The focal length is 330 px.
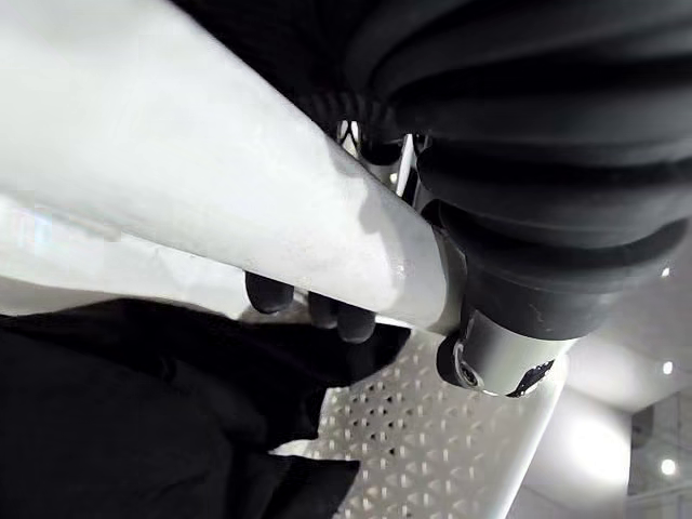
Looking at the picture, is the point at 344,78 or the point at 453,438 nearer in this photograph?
the point at 344,78

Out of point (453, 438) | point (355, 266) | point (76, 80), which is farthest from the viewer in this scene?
point (453, 438)

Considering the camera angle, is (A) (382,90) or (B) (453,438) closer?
(A) (382,90)

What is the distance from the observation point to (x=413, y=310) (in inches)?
3.74

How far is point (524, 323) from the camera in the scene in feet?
0.241

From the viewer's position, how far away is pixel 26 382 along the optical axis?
0.382 ft

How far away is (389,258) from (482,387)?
0.174ft

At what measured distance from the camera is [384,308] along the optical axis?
0.095m

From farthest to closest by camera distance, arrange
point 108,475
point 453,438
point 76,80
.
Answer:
point 453,438 > point 108,475 > point 76,80

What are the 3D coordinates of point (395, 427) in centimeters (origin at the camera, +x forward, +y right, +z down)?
(21.6, 2.7, 10.4)

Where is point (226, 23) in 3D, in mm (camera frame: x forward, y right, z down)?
(61, -24, -46)

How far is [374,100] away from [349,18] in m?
0.016

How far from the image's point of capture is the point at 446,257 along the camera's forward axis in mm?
90

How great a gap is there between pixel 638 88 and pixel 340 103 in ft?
0.166

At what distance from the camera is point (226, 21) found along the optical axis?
6.0 centimetres

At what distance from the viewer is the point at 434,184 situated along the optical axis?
0.066 m

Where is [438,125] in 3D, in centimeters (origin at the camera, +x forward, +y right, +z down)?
(5.7, 1.4, -2.5)

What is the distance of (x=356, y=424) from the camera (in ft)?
0.758

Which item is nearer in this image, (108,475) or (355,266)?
(355,266)

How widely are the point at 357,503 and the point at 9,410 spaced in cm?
18.4

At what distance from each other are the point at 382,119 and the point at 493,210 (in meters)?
0.031

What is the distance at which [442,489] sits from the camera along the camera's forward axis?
0.184 meters

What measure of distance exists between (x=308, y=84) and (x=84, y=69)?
39 millimetres
